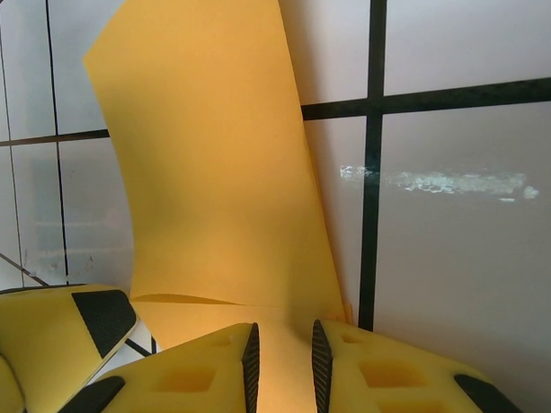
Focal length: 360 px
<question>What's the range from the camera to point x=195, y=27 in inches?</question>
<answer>4.2</answer>
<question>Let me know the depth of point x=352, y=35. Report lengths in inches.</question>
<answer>3.2</answer>
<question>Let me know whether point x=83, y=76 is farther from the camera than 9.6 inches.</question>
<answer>No</answer>
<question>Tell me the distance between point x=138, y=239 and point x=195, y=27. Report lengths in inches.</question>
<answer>3.3</answer>
